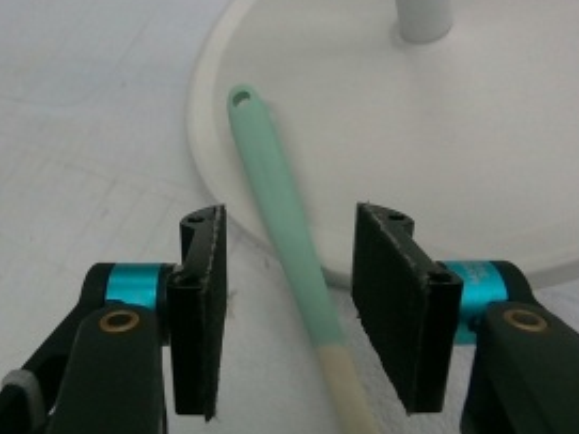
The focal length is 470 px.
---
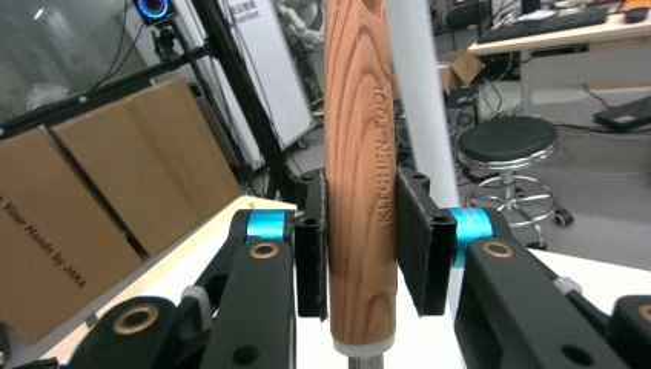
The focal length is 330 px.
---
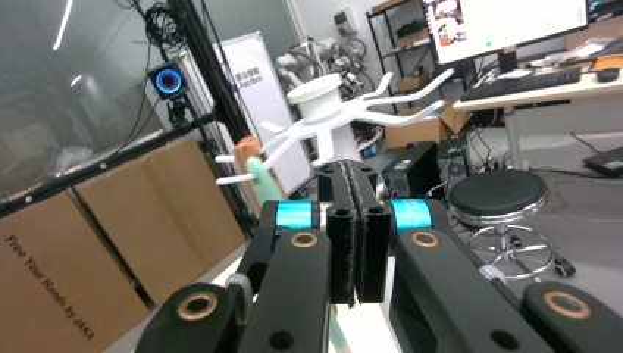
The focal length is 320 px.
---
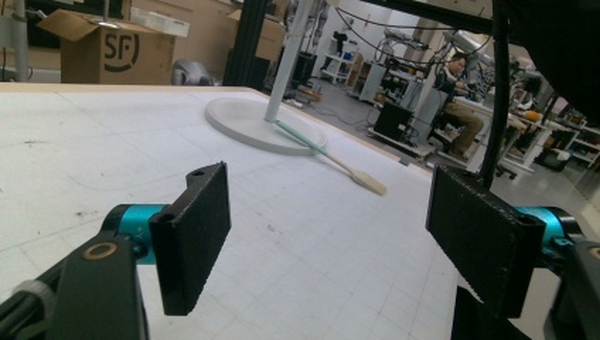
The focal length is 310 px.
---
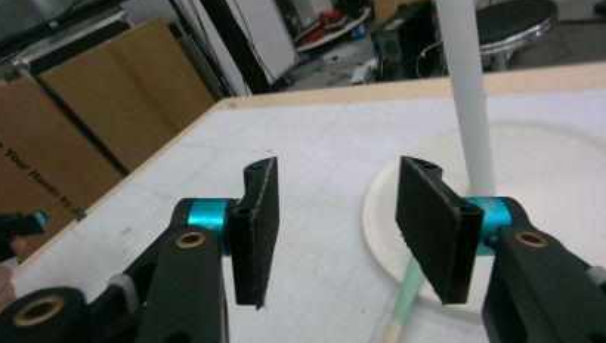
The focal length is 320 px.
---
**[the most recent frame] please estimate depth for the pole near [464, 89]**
204 millimetres

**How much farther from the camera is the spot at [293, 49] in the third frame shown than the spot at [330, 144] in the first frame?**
2716 millimetres

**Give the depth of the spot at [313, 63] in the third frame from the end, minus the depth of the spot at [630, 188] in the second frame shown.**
1610 millimetres

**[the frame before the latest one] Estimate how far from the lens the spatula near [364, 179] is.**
452 millimetres

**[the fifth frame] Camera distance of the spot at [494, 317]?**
68 millimetres

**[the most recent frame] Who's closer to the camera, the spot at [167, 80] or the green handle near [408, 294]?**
The green handle near [408, 294]

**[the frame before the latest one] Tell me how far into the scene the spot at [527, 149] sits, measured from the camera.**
3854 millimetres

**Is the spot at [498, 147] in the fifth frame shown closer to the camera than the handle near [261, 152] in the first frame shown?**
No

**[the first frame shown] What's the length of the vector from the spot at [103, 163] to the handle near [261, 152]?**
97 millimetres

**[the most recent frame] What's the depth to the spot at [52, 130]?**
1687 millimetres

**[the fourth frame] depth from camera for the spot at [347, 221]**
341 millimetres

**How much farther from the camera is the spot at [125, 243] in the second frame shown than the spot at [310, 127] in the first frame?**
1754 millimetres

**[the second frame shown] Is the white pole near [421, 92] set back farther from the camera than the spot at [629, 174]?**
No

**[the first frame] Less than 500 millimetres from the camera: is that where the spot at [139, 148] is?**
Yes

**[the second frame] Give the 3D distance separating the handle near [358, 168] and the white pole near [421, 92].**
79 millimetres

